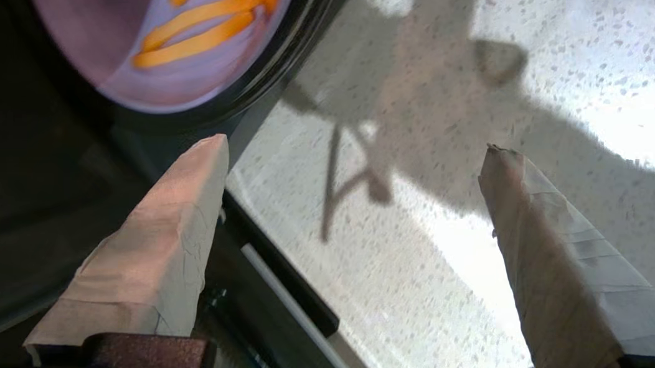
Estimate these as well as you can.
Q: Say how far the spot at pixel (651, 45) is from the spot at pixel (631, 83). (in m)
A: 0.019
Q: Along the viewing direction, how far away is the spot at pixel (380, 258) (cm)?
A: 28.8
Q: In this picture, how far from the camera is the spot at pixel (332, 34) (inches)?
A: 9.9
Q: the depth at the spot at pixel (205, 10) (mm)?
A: 213
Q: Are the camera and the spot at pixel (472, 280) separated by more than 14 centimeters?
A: yes
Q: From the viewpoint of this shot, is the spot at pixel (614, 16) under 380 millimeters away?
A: yes
